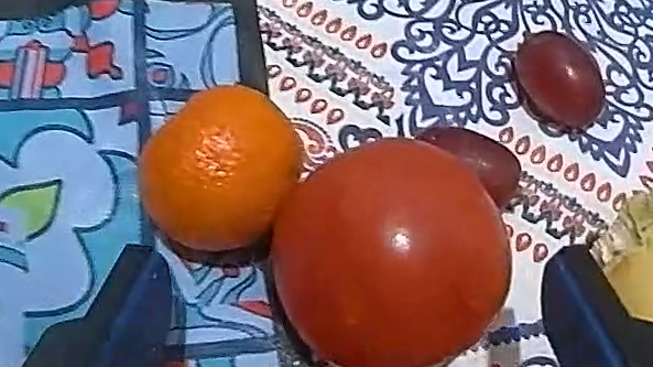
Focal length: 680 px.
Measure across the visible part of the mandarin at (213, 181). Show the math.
Physical span: about 3.7 cm
Edges: (160, 232), (284, 115)
Span in pixels = sqrt((284 - 160)^2 + (232 - 115)^2) = 170 px
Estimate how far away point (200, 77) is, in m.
0.173
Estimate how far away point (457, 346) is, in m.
0.120
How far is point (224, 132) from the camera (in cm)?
13.5
